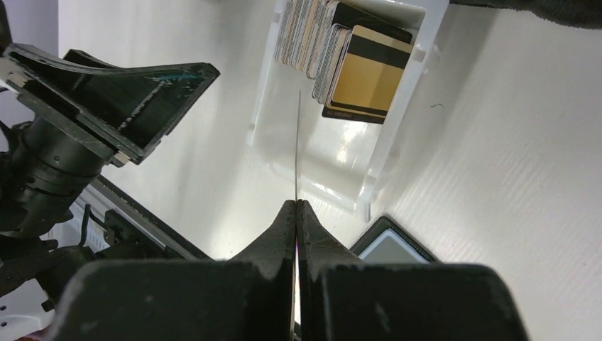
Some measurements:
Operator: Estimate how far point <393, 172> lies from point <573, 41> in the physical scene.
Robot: Approximately 0.159 m.
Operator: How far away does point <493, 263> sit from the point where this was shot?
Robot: Approximately 0.267 m.
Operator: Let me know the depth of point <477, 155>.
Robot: Approximately 0.256 m.
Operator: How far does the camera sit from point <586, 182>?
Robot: Approximately 0.225 m.
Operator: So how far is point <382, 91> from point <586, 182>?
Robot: Approximately 0.164 m.
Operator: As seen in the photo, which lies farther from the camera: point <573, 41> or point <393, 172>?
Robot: Point <393, 172>.
